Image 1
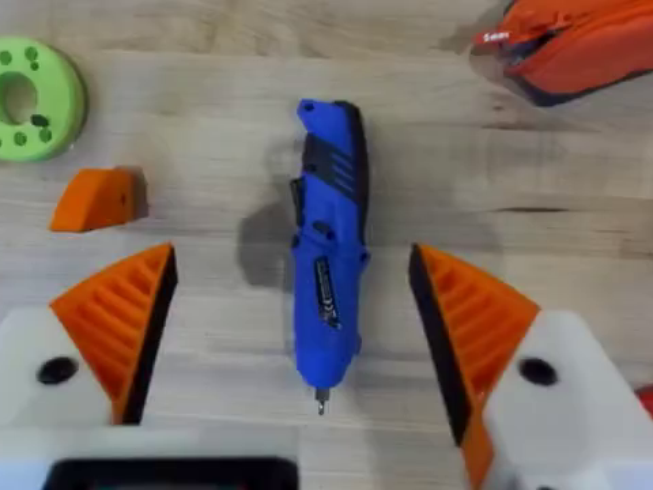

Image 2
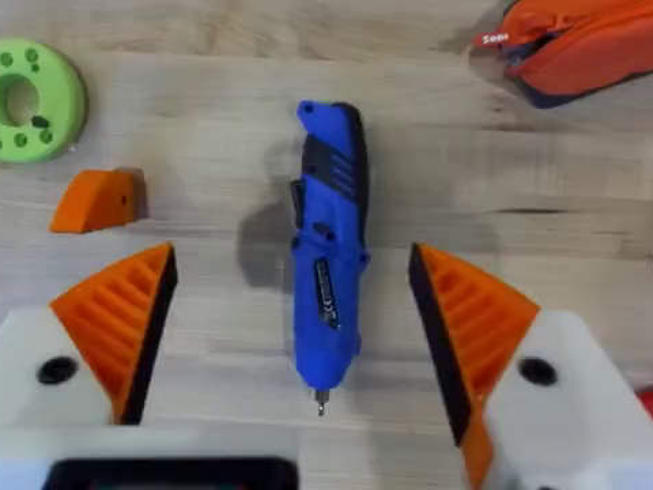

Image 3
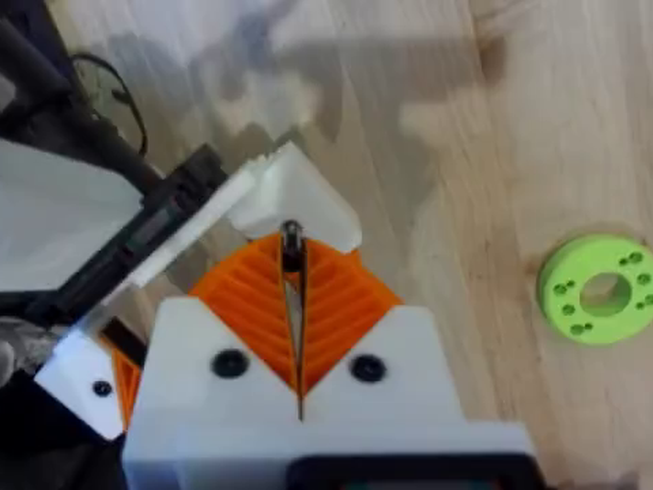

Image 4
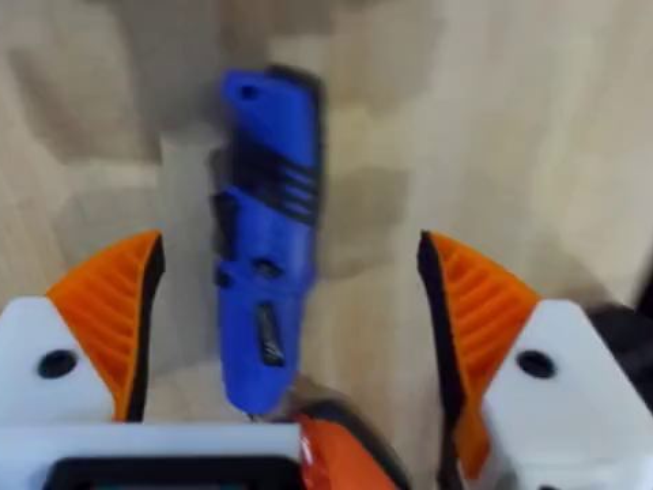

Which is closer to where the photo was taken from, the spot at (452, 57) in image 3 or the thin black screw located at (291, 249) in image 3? The thin black screw located at (291, 249) in image 3.
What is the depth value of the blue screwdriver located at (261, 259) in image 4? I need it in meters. 0.233 m.
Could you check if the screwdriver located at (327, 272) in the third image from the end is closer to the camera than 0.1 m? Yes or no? No.
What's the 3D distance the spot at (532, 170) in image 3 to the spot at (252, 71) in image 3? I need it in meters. 0.224 m.
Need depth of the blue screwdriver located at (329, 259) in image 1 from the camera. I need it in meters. 0.339 m.
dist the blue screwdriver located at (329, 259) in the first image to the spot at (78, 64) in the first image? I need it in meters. 0.236 m.
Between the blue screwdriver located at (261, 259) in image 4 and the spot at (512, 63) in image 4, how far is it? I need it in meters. 0.164 m.
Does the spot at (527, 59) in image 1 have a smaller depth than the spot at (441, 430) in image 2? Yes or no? Yes.
